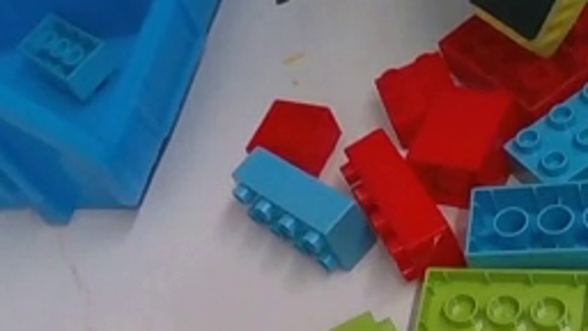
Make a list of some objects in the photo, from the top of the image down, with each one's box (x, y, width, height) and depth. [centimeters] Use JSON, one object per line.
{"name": "blue toy brick", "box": [21, 16, 98, 85], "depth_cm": 53.0}
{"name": "red toy brick", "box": [374, 53, 83, 94], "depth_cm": 40.4}
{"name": "red toy brick", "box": [407, 90, 117, 117], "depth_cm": 36.1}
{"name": "red toy brick", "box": [246, 99, 96, 78], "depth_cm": 41.7}
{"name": "red toy brick", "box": [342, 129, 122, 151], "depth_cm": 36.0}
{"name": "blue toy brick", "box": [234, 149, 140, 120], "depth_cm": 37.0}

